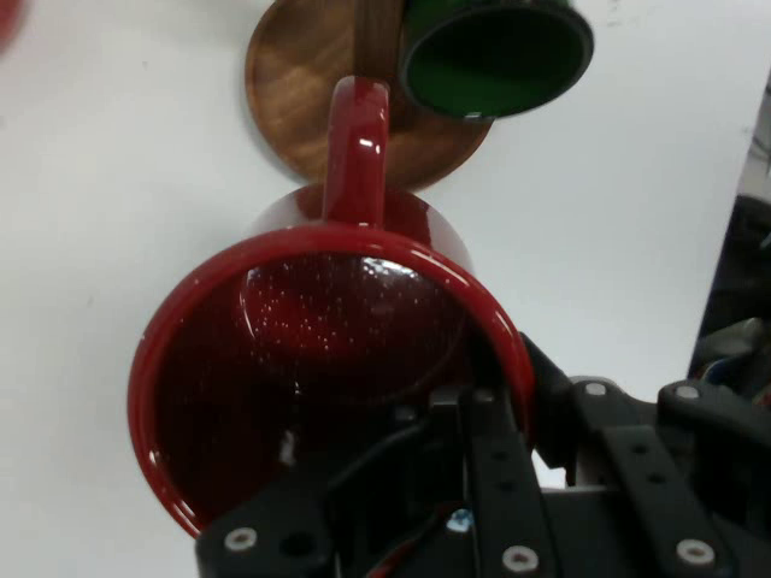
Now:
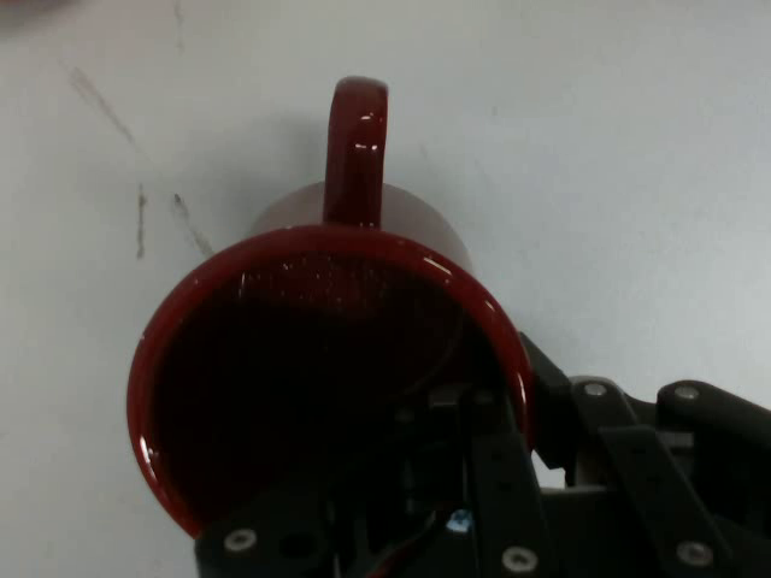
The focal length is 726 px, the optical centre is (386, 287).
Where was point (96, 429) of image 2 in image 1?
out of view
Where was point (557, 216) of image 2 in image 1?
hidden
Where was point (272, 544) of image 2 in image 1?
on the gripper
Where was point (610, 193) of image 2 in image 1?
hidden
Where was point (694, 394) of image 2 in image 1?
on the gripper
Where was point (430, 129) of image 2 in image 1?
[155, 240]
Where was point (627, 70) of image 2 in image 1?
hidden
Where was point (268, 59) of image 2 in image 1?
[53, 163]
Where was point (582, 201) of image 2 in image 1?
hidden
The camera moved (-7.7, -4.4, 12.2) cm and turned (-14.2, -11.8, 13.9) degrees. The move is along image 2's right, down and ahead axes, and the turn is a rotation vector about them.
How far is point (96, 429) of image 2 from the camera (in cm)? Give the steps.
In image 1: out of view, so can't triangulate
Depth by eye ~ 31.6 cm
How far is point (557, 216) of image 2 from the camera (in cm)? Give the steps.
In image 1: hidden, so can't triangulate
Depth by eye ~ 28.4 cm
